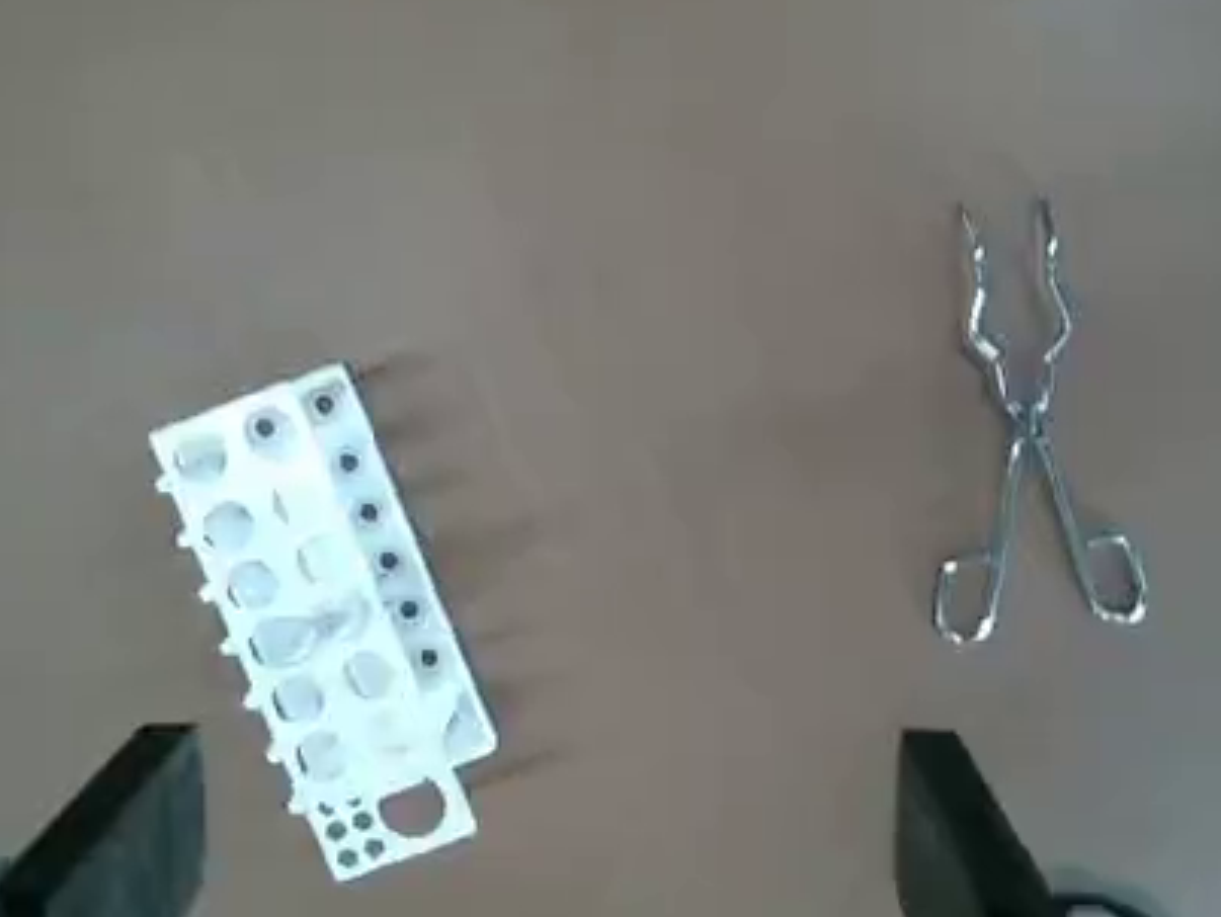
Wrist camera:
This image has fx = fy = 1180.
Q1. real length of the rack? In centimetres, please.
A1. 22.3 cm

